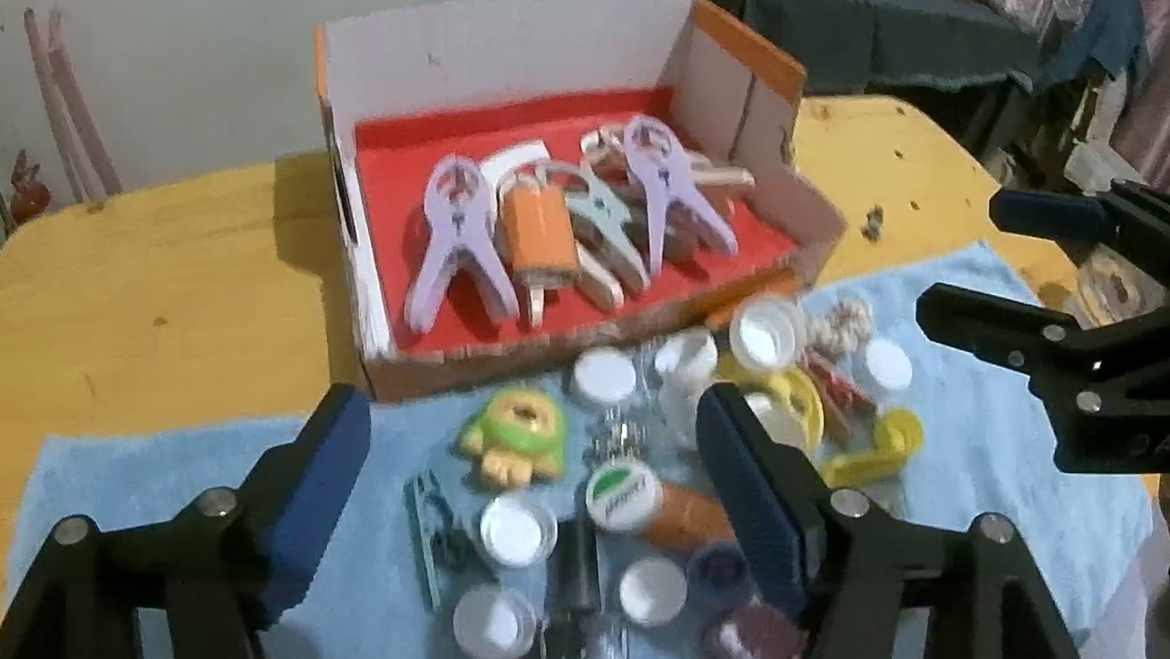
Q: Tell me if the white cap located at (603, 376) would slide into a 8 cm opening without touching the sides. Answer yes or no.
A: yes
Q: Compute the depth of the cardboard box located at (729, 89) in camera coordinates. In centimeters, please. Digits only.
A: 37.4
Q: Determine the distance from the white cap located at (603, 376) to the cardboard box located at (729, 89). In centimeters, please. Digits only.
A: 23.6
